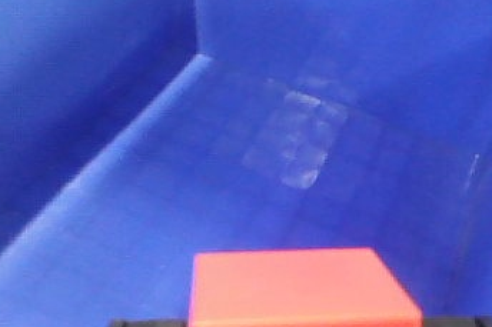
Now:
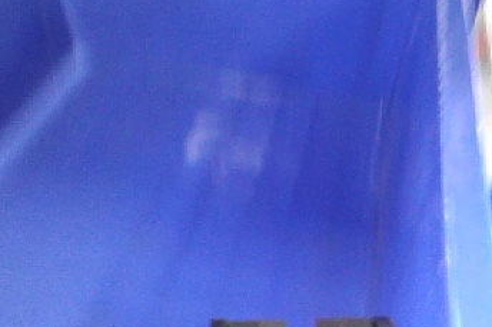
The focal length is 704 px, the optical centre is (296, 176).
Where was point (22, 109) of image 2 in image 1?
[141, 99]
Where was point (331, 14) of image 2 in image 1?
[447, 61]
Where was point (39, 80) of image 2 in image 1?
[159, 73]
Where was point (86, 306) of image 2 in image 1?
[177, 308]
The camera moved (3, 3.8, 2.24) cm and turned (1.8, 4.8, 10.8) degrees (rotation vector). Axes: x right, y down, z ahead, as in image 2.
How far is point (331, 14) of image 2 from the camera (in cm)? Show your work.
In image 1: (447, 61)
Lens distortion: small
Corrected for the turn = (447, 61) rotated by (-1.8, -4.8, -10.8) degrees = (364, 65)
Shift in y = 65 - 14 = 51 px
Pixels from centre = 65 - 176 = -111 px
Depth = (focal length * move down - pixels from centre * move ahead) / shift = (704 * 3.8 - (-111) * 2.24) / 51 = (2675.2 - (-248.64)) / 51 = 2923.84 / 51 = 57.3 cm
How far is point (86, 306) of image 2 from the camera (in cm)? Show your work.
In image 1: (177, 308)
Lens distortion: small
Corrected for the turn = (177, 308) rotated by (-1.8, -4.8, -10.8) degrees = (144, 359)
Shift in x = 144 - 86 = 58 px
Pixels from centre = 144 - 296 = -152 px
Depth = (focal length * move right - pixels from centre * move ahead) / shift = (704 * 3 - (-152) * 2.24) / 58 = (2112 - (-340.48)) / 58 = 2452.48 / 58 = 42.3 cm
